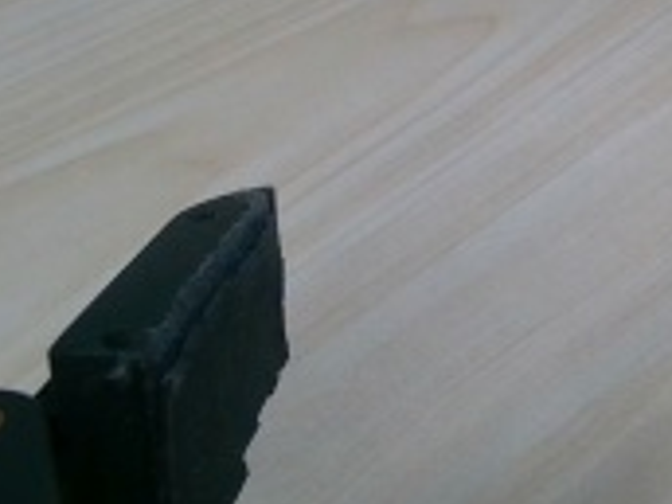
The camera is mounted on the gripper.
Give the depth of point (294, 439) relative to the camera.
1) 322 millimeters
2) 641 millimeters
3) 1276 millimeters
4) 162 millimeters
4
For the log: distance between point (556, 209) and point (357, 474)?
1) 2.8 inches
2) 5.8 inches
1
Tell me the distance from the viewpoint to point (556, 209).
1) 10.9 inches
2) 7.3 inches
2
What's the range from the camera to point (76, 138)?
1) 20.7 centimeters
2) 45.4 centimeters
1
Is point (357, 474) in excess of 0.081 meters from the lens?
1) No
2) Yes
2
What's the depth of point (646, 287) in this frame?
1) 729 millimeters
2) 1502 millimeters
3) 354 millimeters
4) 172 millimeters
4
